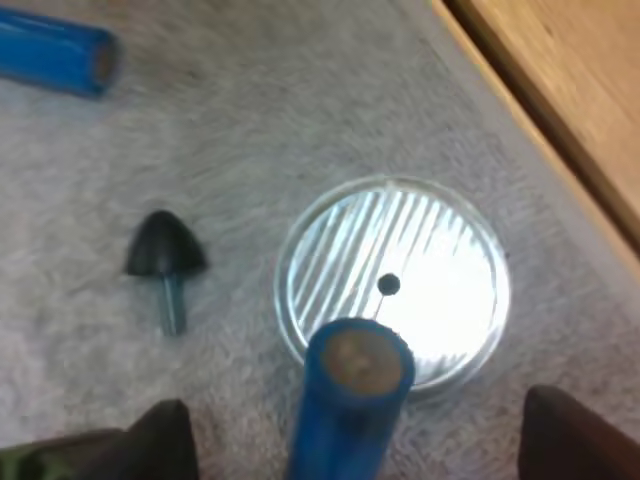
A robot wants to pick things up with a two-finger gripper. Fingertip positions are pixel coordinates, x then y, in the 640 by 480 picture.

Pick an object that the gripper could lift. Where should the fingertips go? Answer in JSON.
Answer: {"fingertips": [[159, 320], [168, 178]]}

